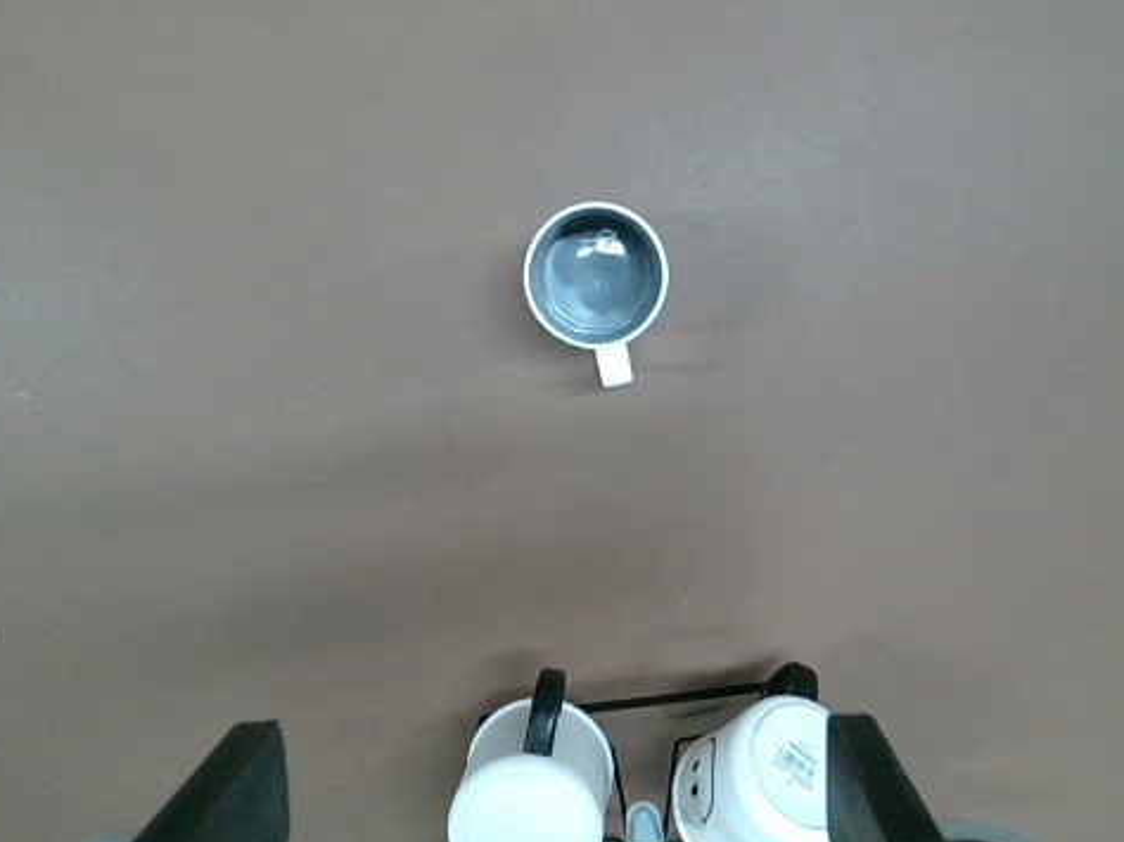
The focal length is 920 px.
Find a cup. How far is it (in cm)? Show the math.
Location: (598, 266)
Edges: (568, 342), (624, 208)
Size in the image = √((624 − 568)² + (342 − 208)²) = 145 px
Actual size ≈ 8.6 cm
Distance = focal length × actual size / size in the image = 920 × 8.6 / 145 = 54.6 cm
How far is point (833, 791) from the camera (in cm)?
14.3
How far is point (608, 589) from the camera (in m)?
0.631
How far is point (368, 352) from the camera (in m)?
0.613
